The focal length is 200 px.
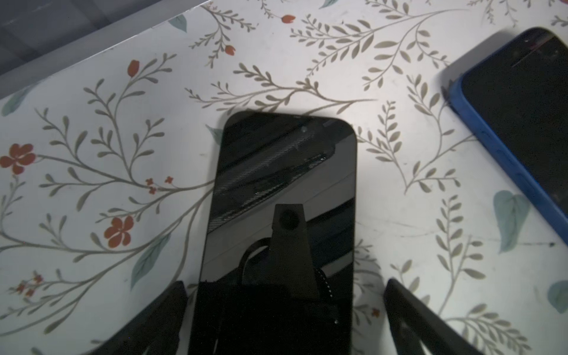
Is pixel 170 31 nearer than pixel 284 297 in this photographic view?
No

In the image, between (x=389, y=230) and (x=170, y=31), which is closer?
(x=389, y=230)

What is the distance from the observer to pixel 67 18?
139 millimetres

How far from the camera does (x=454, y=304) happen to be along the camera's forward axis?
0.318 feet

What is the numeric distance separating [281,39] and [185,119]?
0.078m

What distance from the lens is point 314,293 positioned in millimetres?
96

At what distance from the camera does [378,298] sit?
9.8 centimetres

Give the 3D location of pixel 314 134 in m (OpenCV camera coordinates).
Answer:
(0.018, -0.023, 0.114)

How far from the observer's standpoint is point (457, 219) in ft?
0.344

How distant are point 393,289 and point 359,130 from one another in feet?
0.252

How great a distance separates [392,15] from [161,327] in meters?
0.204

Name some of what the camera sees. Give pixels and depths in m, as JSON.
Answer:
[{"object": "black phone", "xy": [285, 171], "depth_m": 0.109}]

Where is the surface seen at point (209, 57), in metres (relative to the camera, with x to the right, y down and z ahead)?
(-0.047, -0.072, 0.127)

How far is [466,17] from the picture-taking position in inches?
5.17

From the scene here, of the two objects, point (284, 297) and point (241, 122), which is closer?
point (284, 297)

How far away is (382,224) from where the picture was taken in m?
0.105

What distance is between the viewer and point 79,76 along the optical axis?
0.125m

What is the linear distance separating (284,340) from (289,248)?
0.124 feet
